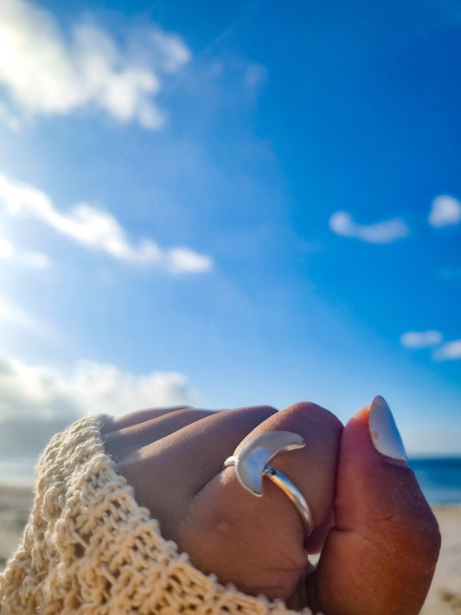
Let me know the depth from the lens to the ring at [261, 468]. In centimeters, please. Roughly 14 cm from the viewpoint.
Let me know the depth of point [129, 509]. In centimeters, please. Roughly 15 cm from the viewpoint.
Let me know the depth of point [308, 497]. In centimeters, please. Roughly 15 cm from the viewpoint.
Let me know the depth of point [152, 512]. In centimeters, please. Roughly 15 cm from the viewpoint.
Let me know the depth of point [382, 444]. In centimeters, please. Roughly 15 cm from the viewpoint.
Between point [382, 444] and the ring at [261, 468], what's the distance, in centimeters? I get 3 cm.
